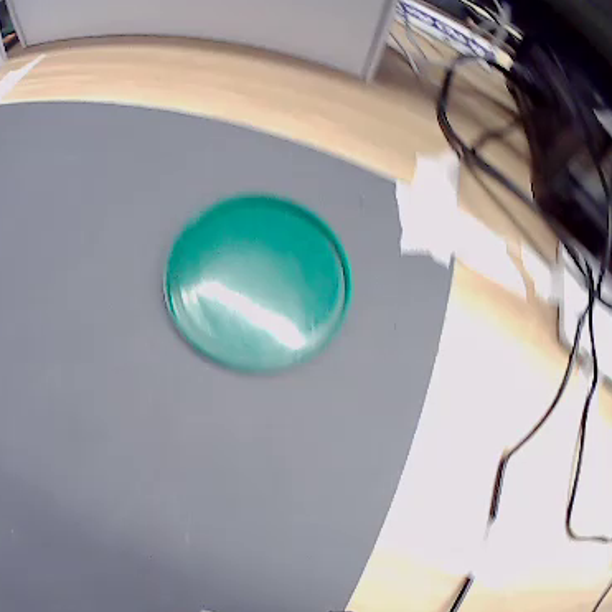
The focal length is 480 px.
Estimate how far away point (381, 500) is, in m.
0.20
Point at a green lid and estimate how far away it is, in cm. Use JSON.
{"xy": [258, 282], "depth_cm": 21.4}
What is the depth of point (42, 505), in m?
0.20
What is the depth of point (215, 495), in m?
0.20
